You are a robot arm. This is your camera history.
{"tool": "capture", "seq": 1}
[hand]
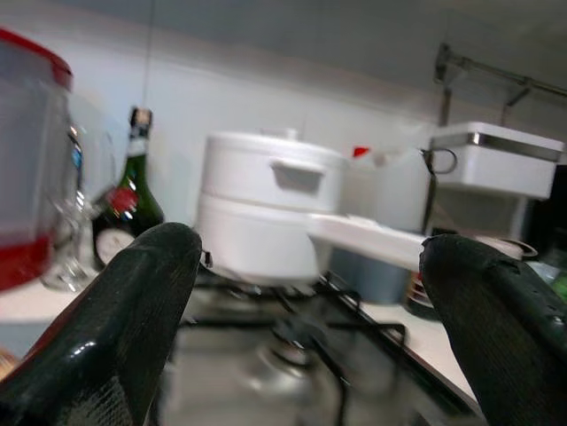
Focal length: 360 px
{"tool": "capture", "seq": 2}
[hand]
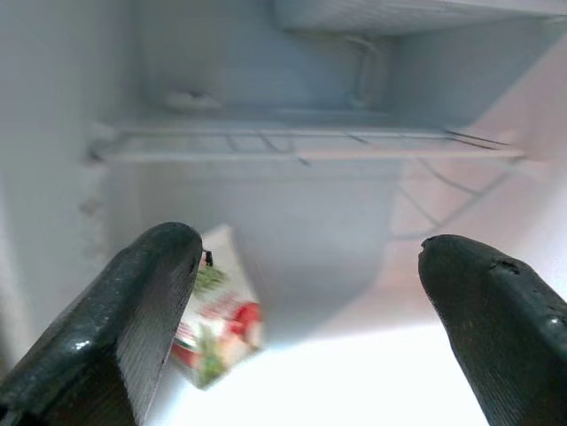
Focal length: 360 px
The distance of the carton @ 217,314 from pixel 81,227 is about 13.3 centimetres.
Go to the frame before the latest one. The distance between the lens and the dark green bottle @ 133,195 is 49.4 centimetres.
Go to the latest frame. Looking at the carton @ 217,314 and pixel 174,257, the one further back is the carton @ 217,314.
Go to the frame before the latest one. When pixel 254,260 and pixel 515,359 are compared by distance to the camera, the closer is pixel 515,359.
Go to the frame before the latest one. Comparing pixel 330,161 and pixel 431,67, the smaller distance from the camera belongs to pixel 330,161.
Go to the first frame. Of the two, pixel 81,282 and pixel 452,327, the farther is pixel 81,282.
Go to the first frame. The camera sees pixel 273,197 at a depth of 40.4 centimetres.
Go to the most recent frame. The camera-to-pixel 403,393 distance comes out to 29.8 centimetres.
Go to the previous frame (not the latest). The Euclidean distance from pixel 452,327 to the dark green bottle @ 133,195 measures 48.0 centimetres.
